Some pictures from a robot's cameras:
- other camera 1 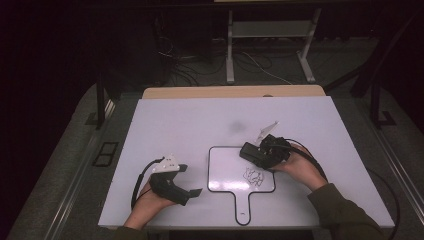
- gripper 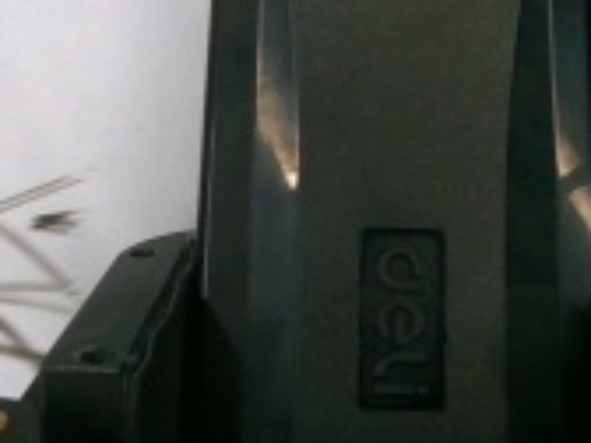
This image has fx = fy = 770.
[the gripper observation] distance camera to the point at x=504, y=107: 82 mm
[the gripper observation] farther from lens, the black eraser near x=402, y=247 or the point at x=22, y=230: the point at x=22, y=230
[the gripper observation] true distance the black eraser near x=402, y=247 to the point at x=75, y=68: 70 mm
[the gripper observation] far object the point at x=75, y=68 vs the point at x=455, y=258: the point at x=75, y=68
